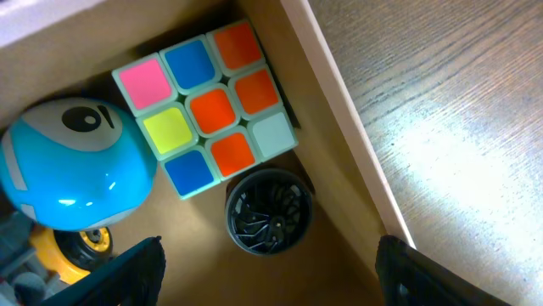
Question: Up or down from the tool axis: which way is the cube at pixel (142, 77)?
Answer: Up

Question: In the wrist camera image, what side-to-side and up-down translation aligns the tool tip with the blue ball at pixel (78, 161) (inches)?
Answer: Left: 2.9in, up: 0.9in

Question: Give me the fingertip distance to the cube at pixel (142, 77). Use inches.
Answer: 3.1in

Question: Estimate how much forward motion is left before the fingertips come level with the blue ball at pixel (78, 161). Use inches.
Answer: 0.9in

